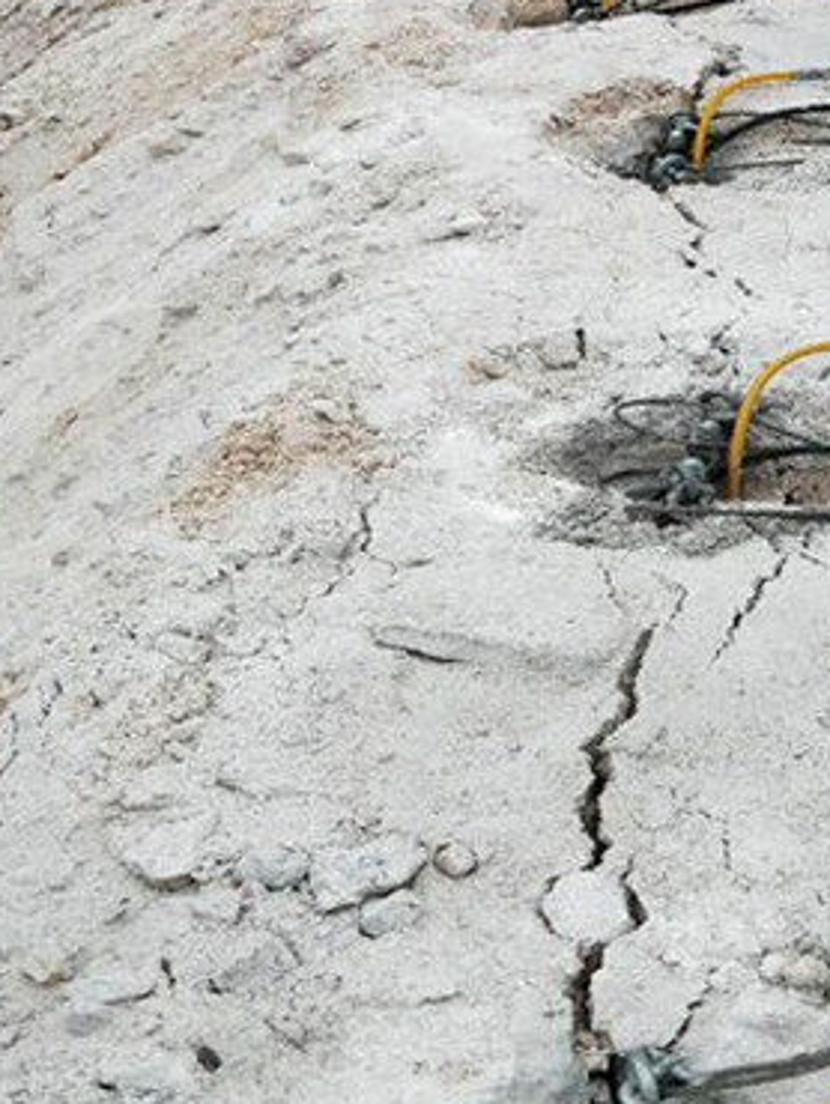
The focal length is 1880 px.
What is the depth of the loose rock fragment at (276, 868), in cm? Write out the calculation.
Edges: (234, 868), (309, 868)
Physical span ~ 9.2 cm
Apparent span = 309 - 234 = 75 px
Distance from the camera = focal length * physical span / apparent span = 1880 * 9.2 / 75 = 230.6 cm
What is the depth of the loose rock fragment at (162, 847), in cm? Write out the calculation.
Edges: (121, 852), (207, 852)
Physical span ~ 10.5 cm
Apparent span = 207 - 121 = 86 px
Distance from the camera = focal length * physical span / apparent span = 1880 * 10.5 / 86 = 229.5 cm
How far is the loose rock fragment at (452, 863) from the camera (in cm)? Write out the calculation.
Edges: (430, 861), (480, 861)
Physical span ~ 6.2 cm
Apparent span = 480 - 430 = 50 px
Distance from the camera = focal length * physical span / apparent span = 1880 * 6.2 / 50 = 233.1 cm
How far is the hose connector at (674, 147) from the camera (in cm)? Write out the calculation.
Edges: (673, 116), (672, 187)
Physical span ~ 15.5 cm
Apparent span = sqrt((673 - 672)**2 + (187 - 116)**2) = 71 px
Distance from the camera = focal length * physical span / apparent span = 1880 * 15.5 / 71 = 410.4 cm
